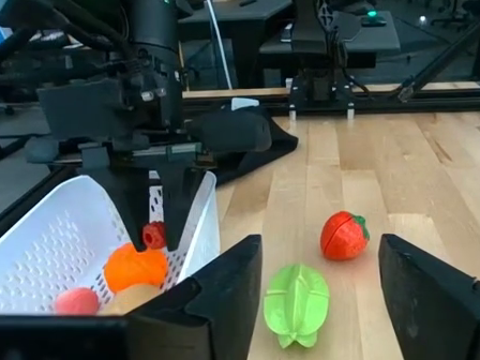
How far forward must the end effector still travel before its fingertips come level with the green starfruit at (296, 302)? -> 11.2 centimeters
